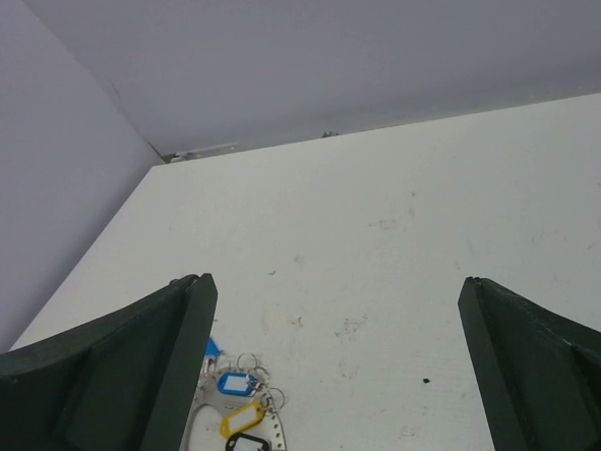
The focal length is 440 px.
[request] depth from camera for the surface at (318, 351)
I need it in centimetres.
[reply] About 45.8 centimetres.
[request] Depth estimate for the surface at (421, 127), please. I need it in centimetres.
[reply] About 64.9 centimetres.
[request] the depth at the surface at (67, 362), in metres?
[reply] About 0.078 metres.
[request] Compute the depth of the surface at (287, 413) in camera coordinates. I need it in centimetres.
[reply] About 42.5 centimetres.
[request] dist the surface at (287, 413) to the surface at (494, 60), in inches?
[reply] About 20.9 inches.
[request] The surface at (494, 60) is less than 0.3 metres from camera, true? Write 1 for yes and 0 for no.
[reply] 0
